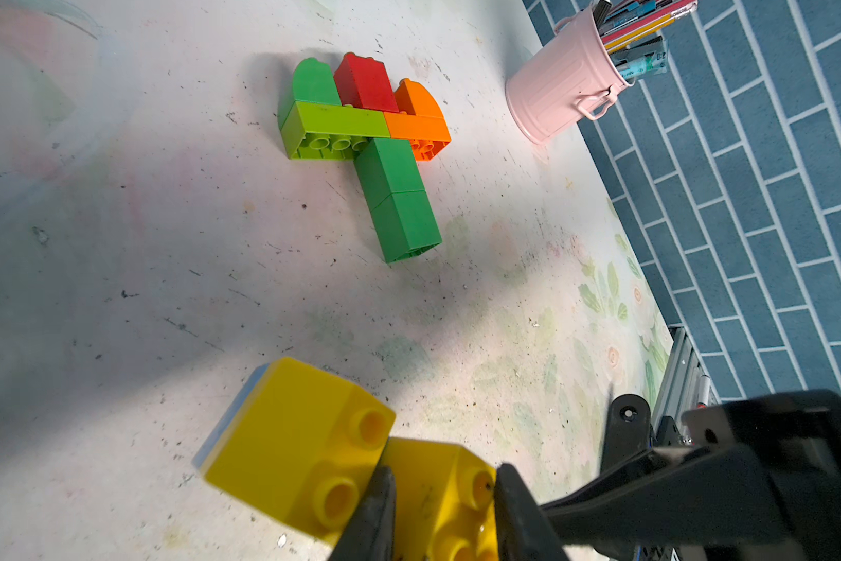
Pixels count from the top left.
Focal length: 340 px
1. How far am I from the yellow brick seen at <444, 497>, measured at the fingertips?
The gap between the jaw tips and the yellow brick seen at <444, 497> is about 15 millimeters.
